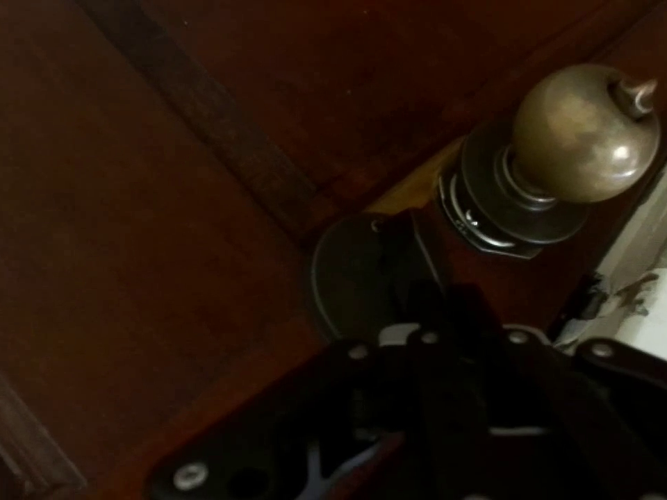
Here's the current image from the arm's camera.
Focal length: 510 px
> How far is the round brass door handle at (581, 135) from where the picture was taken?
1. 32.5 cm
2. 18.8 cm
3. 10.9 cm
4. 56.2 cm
2.
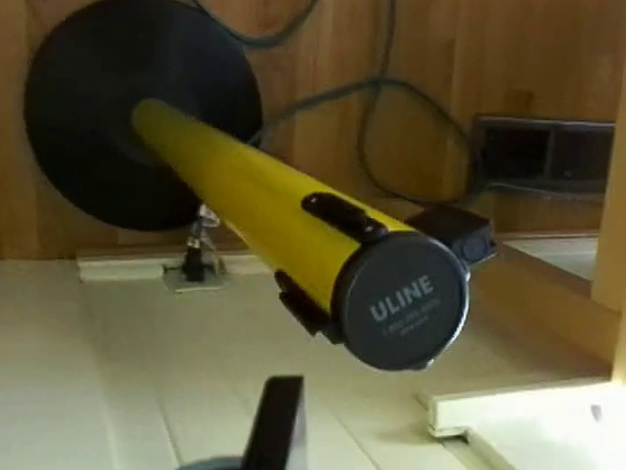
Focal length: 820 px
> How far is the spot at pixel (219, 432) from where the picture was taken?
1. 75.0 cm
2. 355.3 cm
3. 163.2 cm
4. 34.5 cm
1.
